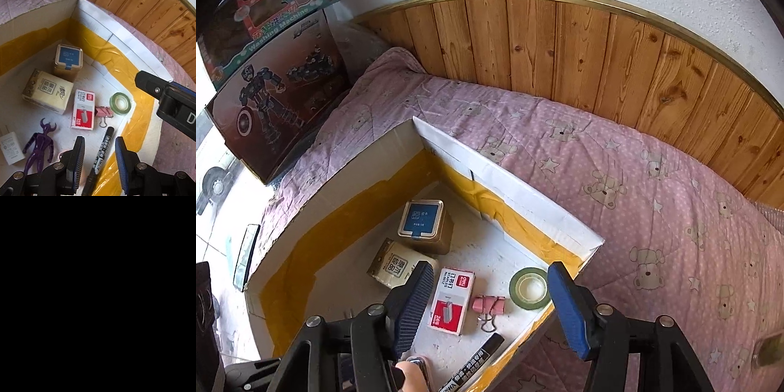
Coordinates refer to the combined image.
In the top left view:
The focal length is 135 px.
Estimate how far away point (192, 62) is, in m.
0.46
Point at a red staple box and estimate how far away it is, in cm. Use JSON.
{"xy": [84, 109], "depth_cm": 22.9}
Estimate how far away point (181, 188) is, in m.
0.05
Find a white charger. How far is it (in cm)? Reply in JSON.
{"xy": [10, 148], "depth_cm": 15.2}
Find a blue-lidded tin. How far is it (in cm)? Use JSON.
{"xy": [68, 59], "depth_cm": 20.7}
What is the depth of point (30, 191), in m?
0.06
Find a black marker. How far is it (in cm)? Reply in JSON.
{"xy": [99, 160], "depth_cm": 20.3}
